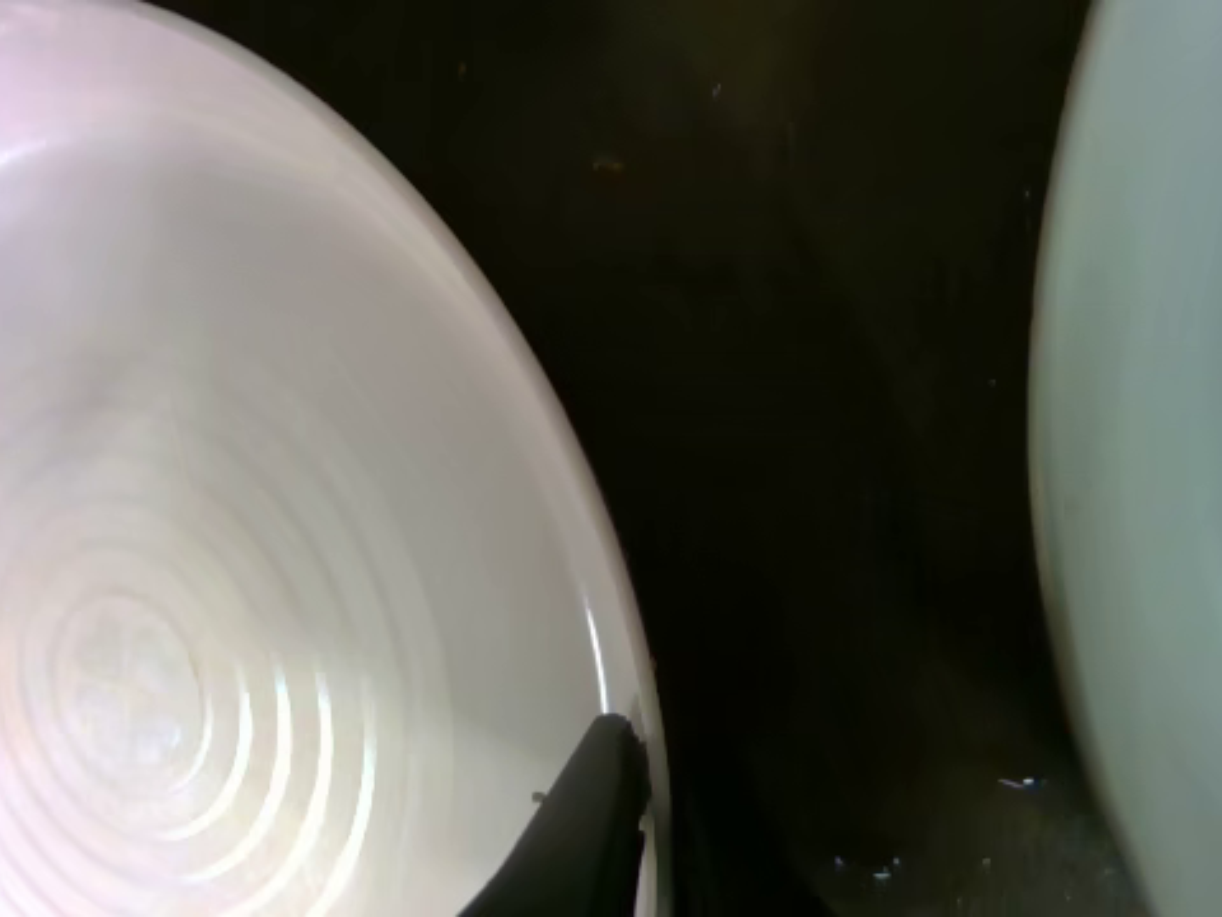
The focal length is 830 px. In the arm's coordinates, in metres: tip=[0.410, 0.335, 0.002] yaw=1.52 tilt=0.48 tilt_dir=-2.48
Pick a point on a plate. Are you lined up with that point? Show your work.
Plate: at (240, 622)
Where the gripper would land: (671, 729)
Offset right in the image: about -0.068 m
Offset up in the image: about 0.008 m
Image right, in the arm's axes = (cos(yaw), sin(yaw)) = (cos(1.52), sin(1.52)) = (0.051, 0.999)
Image up, in the arm's axes = (-sin(yaw), cos(yaw)) = (-0.999, 0.051)
Move = offset right * image right + offset up * image up = -0.068 * (0.051, 0.999) + 0.008 * (-0.999, 0.051) = (-0.011, -0.068) m
Goal = tip + move = (0.410, 0.335) + (-0.011, -0.068) = (0.399, 0.267) m
Length of the move = sqrt((-0.011)^2 + (-0.068)^2) = 0.069 m
Lined up (within 0.02 m)? 0.069 >= 0.02, so no
